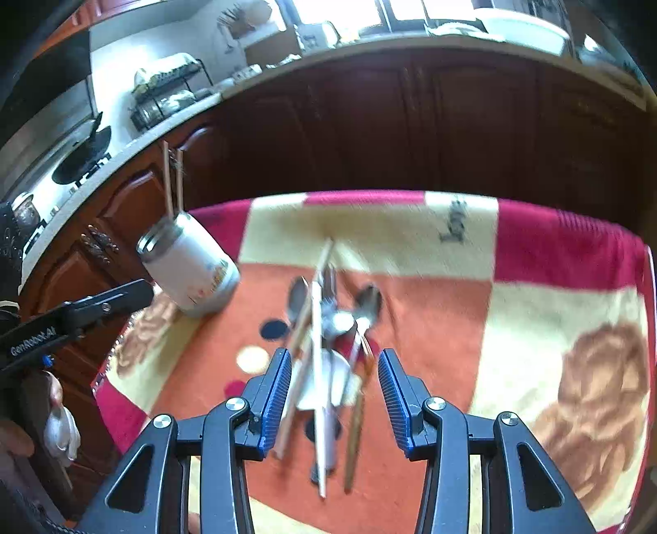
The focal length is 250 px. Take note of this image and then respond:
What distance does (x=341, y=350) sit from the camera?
0.239 m

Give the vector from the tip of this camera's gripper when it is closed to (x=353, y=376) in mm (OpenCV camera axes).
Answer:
(20, 40, 93)

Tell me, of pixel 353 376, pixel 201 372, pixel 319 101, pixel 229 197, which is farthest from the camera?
pixel 229 197

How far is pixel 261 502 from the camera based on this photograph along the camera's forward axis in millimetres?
165

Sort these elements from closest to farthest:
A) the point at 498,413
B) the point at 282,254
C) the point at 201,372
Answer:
1. the point at 498,413
2. the point at 201,372
3. the point at 282,254

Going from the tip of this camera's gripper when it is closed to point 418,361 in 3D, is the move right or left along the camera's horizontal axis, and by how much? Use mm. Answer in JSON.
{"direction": "right", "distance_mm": 77}

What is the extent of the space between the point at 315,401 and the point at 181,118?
1072mm

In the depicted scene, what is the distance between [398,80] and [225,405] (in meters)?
0.925

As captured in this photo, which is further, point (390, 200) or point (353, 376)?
point (390, 200)

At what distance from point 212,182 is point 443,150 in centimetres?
94.0

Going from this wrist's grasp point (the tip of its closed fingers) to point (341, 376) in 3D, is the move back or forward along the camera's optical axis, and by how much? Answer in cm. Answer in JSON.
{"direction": "forward", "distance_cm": 9.2}

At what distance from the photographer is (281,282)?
1.053 ft

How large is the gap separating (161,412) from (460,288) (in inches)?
15.10

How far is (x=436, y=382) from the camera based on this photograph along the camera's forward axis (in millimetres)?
196

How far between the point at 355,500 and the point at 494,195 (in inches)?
40.49

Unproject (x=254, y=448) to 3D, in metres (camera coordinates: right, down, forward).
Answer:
(-0.022, 0.045, 0.062)

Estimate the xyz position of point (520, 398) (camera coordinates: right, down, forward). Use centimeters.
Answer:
(16.3, 9.1, 15.9)

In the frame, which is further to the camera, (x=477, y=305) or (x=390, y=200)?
(x=390, y=200)

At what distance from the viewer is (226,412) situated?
71 millimetres

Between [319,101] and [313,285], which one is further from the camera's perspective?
[319,101]

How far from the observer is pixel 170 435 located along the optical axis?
0.184ft

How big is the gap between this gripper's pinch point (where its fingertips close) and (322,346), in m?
0.110

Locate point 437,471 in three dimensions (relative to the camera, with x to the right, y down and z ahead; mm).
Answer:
(28, 47, 50)

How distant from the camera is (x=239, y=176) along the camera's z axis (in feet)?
3.532

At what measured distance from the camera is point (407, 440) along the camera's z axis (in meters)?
0.068

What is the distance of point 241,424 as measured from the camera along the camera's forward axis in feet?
0.231

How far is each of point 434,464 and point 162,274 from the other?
0.323 metres
